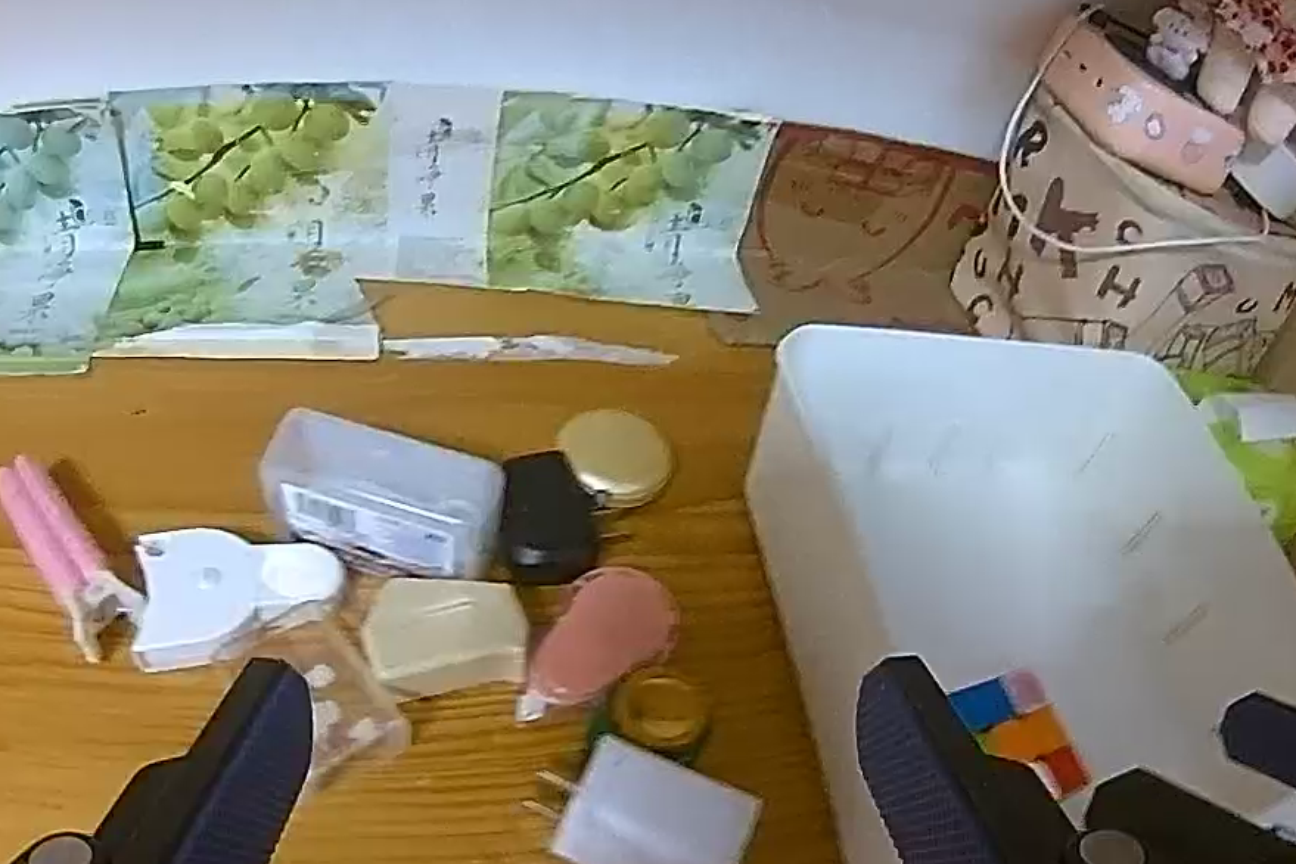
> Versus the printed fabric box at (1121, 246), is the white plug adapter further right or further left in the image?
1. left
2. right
1.
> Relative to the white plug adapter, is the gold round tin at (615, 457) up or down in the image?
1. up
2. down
1.
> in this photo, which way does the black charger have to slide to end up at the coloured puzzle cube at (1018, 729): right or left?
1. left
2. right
2.
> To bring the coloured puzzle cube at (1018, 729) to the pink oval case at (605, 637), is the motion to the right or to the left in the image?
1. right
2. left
2.
